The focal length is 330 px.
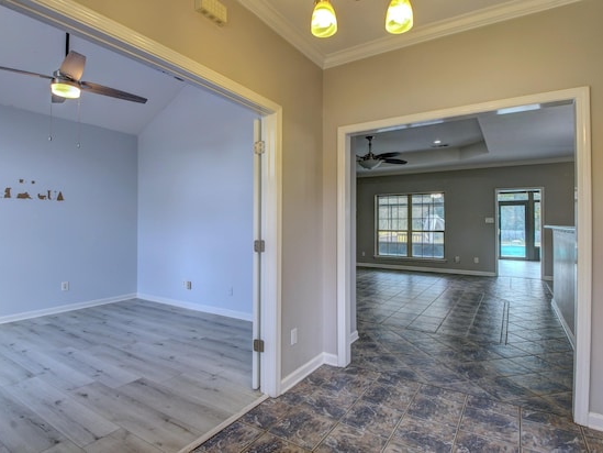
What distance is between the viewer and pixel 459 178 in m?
8.50

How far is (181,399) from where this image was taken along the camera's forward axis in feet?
7.93

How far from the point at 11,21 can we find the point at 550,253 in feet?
32.8

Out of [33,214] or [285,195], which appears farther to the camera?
[33,214]

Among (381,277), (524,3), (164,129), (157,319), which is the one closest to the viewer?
(524,3)

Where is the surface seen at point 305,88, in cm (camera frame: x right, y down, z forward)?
(3, -118, 286)

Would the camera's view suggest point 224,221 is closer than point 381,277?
Yes

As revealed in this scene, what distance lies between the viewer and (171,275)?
5.31 meters

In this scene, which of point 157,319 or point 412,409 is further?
point 157,319

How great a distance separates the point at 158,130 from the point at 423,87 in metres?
4.44

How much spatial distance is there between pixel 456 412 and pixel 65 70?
404 centimetres

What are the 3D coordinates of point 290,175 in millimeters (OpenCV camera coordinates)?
(-89, -400, 2630)

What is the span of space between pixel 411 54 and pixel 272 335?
8.04 ft

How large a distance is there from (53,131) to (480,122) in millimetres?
6084

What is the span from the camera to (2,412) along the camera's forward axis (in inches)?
87.4

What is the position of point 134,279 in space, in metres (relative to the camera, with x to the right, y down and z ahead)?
(-2.88, 0.92, 5.71)

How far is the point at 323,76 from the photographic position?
3109 millimetres

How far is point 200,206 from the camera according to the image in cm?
502

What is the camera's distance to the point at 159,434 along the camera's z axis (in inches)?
79.3

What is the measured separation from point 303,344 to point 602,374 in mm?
1960

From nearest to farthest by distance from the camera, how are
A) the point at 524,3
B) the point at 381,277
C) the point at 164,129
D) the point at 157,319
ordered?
the point at 524,3 < the point at 157,319 < the point at 164,129 < the point at 381,277

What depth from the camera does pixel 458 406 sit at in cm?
237

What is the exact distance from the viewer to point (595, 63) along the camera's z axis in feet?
6.91
